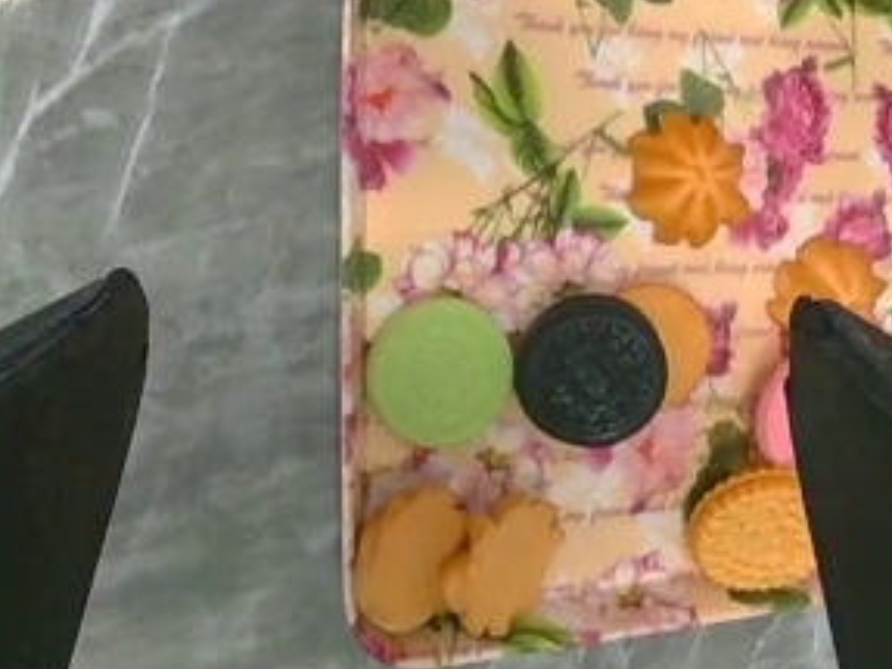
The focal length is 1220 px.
**Question:** How wide is the black disc at pixel [588, 353] where the fingers would close on it? (in m)
**Answer:** 0.045

**Question:** what depth is the round green disc at pixel [442, 365] at
(in m)
**Answer:** 0.356

**Question:** How far into the scene is the black disc at pixel [588, 353], counting from the camera? (in m)
**Answer:** 0.359

**Question:** Exceeds 0.09 m in width: the round green disc at pixel [442, 365]?
**Answer:** No

